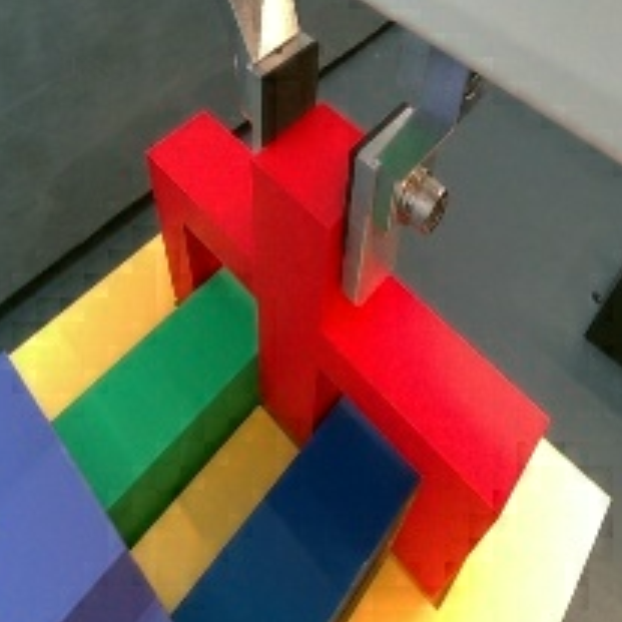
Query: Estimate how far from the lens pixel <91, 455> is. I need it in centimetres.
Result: ~17 cm.
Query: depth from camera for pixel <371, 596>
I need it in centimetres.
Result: ~18 cm.
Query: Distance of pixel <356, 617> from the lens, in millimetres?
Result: ~172 mm.
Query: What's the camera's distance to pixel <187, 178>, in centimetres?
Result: ~18 cm.
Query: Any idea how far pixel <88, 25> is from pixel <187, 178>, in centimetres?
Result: ~21 cm.
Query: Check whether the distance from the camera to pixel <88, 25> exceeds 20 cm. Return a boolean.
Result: True
